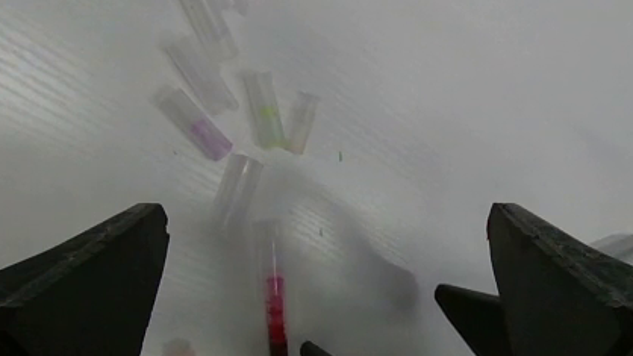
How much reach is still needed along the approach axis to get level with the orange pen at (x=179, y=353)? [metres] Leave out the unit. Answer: 0.024
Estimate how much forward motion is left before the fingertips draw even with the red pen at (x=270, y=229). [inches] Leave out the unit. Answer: 3.3
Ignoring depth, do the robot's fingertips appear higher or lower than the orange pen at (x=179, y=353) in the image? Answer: higher
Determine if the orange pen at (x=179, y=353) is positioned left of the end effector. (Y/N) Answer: Y
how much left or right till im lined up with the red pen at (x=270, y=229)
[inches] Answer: 1.4 to the left
